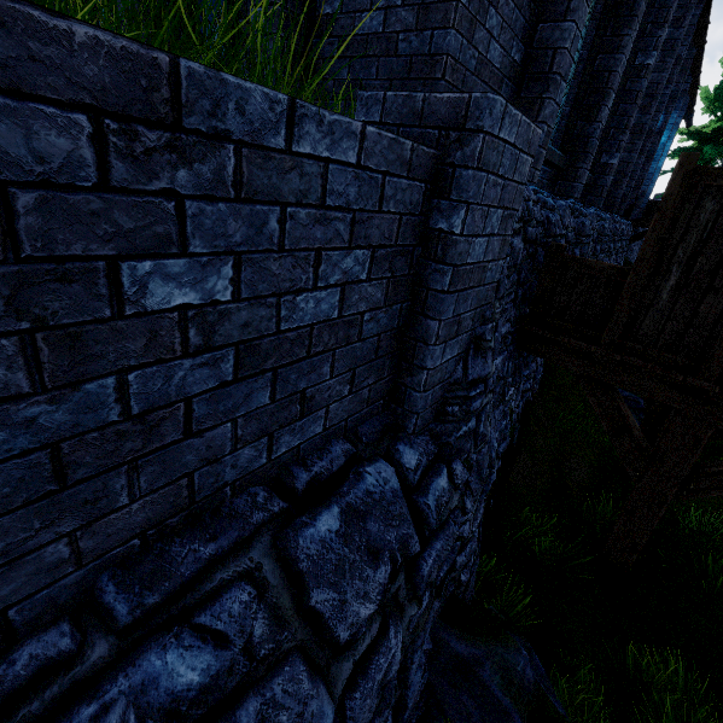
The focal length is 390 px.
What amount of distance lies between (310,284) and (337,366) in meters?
0.59

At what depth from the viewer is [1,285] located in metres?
0.99

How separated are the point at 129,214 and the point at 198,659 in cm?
161

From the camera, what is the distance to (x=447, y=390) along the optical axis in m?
3.19

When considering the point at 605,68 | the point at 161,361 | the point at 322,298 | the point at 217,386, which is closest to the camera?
the point at 161,361

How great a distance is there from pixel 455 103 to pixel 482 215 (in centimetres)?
66

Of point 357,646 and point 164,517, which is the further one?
point 357,646

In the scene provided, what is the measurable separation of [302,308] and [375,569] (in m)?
1.59

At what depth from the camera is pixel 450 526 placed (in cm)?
313

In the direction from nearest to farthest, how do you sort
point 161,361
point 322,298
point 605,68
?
point 161,361, point 322,298, point 605,68

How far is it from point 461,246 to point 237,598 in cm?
222

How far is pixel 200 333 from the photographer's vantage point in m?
1.48

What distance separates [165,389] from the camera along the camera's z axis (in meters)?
1.46

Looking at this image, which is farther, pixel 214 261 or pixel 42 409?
pixel 214 261

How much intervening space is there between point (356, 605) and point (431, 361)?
1.55 m

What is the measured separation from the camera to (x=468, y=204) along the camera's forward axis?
229cm

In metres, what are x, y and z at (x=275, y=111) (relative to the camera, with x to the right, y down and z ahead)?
(-0.31, -0.90, 1.37)

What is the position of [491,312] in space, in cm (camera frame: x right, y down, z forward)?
(113, -43, 330)

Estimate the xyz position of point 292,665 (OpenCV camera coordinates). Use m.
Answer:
(-0.31, 1.38, 1.80)

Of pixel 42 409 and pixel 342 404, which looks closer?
pixel 42 409

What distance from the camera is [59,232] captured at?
40.8 inches

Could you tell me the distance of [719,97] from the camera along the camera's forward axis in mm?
18371

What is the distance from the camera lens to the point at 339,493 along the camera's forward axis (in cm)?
229
